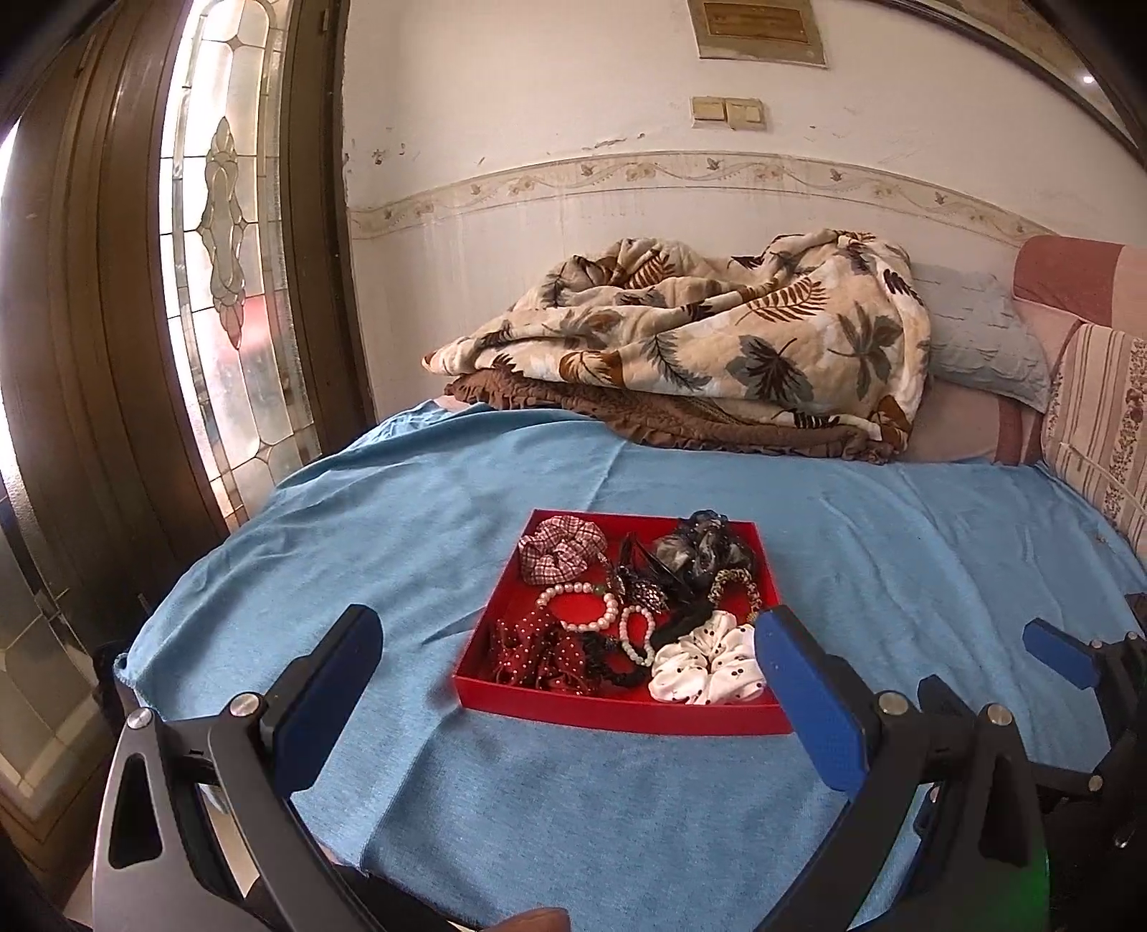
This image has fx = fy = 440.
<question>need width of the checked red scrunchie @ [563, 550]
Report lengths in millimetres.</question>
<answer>Just about 89 mm.</answer>
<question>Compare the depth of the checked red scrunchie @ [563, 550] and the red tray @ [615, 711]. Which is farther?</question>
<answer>It's the checked red scrunchie.</answer>
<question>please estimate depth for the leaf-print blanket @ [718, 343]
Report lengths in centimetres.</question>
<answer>Around 65.0 cm.</answer>
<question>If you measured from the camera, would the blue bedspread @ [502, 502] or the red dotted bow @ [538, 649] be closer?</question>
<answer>The red dotted bow is the nearer one.</answer>
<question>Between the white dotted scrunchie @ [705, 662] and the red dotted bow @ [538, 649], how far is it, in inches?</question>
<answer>It comes to 4.7 in.</answer>
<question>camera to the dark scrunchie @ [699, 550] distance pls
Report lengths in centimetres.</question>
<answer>38.3 cm.</answer>
